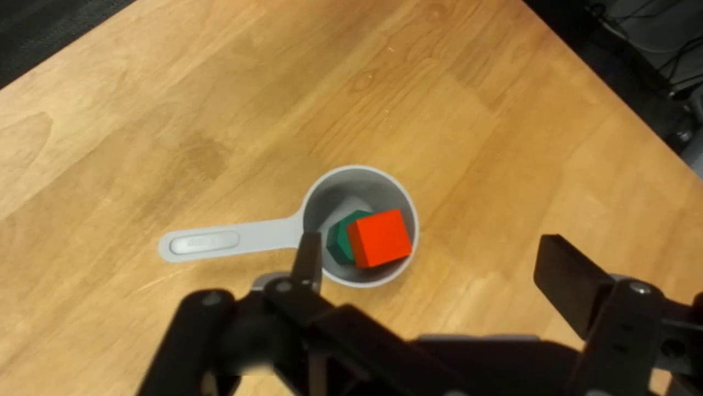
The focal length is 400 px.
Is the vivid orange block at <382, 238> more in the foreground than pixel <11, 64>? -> Yes
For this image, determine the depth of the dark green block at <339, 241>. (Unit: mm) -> ~289 millimeters
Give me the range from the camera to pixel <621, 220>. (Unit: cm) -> ~42.9 centimeters
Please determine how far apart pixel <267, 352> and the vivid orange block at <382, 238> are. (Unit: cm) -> ~16.3 centimeters
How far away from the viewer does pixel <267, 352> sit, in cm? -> ~11.5 centimeters
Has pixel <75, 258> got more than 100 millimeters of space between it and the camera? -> Yes
